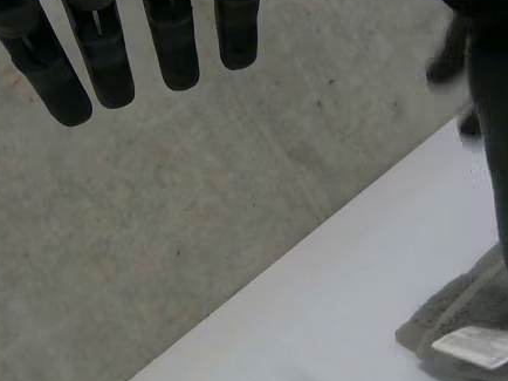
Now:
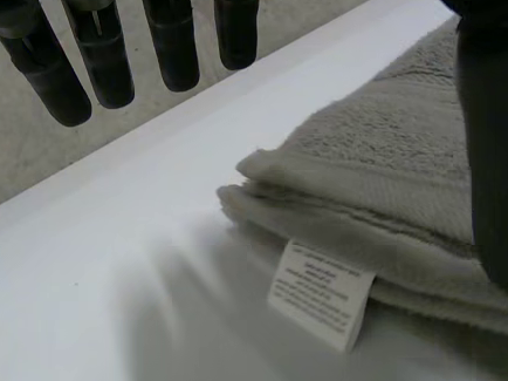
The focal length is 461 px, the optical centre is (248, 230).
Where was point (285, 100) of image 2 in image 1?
[412, 234]
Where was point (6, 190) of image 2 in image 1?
[154, 348]
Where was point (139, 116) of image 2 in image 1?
[263, 263]
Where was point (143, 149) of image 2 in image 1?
[282, 296]
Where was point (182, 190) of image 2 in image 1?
[351, 335]
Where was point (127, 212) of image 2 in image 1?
[302, 362]
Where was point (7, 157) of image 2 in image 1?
[154, 318]
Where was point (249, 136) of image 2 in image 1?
[395, 274]
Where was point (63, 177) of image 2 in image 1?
[208, 330]
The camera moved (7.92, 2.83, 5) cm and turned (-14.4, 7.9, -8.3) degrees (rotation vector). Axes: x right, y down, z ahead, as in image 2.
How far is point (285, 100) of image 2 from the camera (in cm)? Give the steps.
In image 1: (412, 234)
Lens distortion: small
With the camera's turn undone = (412, 234) rotated by (14.4, -7.9, 8.3) degrees = (352, 137)
Shift in x = 352 − 285 = 67 px
Pixels from centre = 352 − 248 = 104 px
Depth = (focal length × move right − pixels from centre × move ahead) ÷ shift = (461 × 7.92 − 104 × 5) ÷ 67 = (3651.12 − 520) ÷ 67 = 3131.12 ÷ 67 = 46.7 cm
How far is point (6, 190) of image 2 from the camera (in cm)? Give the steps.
In image 1: (154, 348)
Lens distortion: small
With the camera's turn undone = (154, 348) rotated by (14.4, -7.9, 8.3) degrees = (81, 213)
Shift in x = 81 − 6 = 75 px
Pixels from centre = 81 − 248 = -167 px
Depth = (focal length × move right − pixels from centre × move ahead) ÷ shift = (461 × 7.92 − (-167) × 5) ÷ 75 = (3651.12 − (-835)) ÷ 75 = 4486.12 ÷ 75 = 59.8 cm
